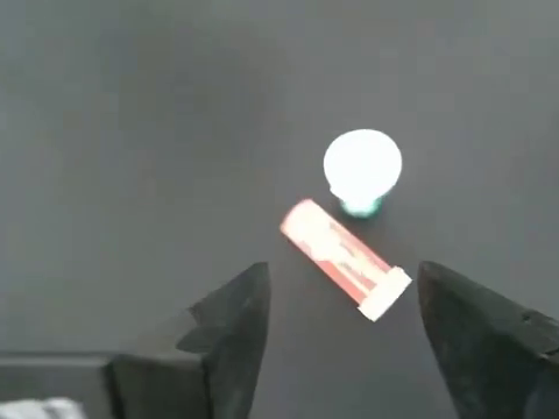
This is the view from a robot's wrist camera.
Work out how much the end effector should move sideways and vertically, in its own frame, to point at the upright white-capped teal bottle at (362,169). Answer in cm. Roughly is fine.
Right 1 centimetre, up 2 centimetres
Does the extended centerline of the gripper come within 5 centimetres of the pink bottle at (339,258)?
Yes
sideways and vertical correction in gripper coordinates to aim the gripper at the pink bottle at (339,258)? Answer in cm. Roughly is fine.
Right 1 centimetre and down 3 centimetres
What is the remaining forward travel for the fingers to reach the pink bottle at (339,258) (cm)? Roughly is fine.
7 centimetres
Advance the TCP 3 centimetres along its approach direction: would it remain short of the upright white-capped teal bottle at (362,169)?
Yes
